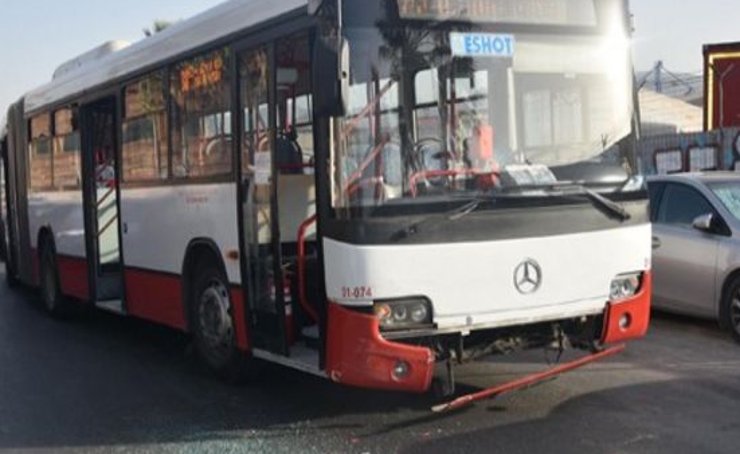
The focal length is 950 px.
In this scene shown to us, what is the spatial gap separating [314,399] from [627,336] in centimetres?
235

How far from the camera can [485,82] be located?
19.6ft

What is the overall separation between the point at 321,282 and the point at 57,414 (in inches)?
99.9

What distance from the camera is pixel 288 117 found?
6632 millimetres

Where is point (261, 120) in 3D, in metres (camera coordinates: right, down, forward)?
(-0.78, -0.77, 6.84)

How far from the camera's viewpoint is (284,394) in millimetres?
7395

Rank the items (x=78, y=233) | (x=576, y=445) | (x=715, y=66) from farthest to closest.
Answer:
(x=715, y=66), (x=78, y=233), (x=576, y=445)

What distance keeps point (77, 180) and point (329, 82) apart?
6.62 m

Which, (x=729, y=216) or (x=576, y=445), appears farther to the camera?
(x=729, y=216)

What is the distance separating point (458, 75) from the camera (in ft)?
19.4

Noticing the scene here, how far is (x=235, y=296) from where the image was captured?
725 cm

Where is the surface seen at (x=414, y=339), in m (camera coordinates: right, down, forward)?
(0.27, 0.68, 5.76)

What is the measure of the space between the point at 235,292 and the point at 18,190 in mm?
8549

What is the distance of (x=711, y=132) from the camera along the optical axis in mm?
16414

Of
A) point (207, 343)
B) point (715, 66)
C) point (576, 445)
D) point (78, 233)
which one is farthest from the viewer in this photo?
point (715, 66)

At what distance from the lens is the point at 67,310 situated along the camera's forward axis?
41.2ft

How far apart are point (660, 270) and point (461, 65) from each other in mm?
4801

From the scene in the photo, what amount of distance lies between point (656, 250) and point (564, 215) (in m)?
4.06

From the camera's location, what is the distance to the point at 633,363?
795 centimetres

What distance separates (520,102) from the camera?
19.9 ft

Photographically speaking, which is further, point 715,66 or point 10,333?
point 715,66

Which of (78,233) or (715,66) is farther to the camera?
(715,66)

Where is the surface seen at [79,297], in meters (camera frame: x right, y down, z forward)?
(-3.51, 0.85, 11.50)
